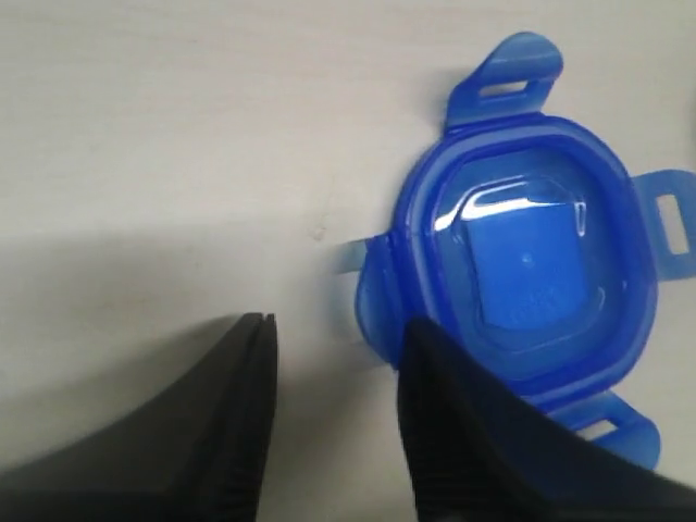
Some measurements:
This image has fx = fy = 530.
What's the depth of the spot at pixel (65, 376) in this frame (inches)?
5 inches
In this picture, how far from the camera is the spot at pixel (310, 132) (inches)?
6 inches
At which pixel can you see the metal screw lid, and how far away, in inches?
not in view
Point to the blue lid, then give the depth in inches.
(527, 261), 6 inches
